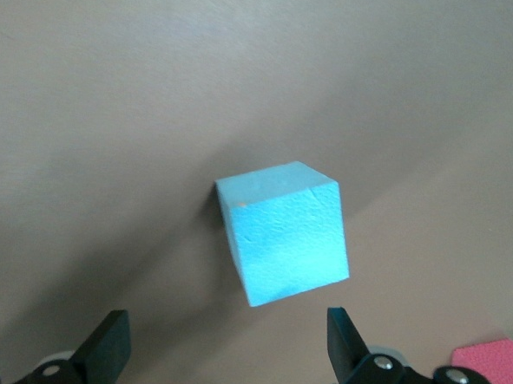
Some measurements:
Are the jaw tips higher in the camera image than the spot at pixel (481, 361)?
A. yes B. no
A

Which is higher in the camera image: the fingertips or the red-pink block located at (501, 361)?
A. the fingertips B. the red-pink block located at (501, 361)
A

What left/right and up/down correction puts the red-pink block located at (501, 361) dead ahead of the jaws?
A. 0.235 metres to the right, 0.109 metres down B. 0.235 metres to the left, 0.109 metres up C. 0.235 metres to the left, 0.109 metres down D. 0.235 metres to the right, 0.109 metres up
A

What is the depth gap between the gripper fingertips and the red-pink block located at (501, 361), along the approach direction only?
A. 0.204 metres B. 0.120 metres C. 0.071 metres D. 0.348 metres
B

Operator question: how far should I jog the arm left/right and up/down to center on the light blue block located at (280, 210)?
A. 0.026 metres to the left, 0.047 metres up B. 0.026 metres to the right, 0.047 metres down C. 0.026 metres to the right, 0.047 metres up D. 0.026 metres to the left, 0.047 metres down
C

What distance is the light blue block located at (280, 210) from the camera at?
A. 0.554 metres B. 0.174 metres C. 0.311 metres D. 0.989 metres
B

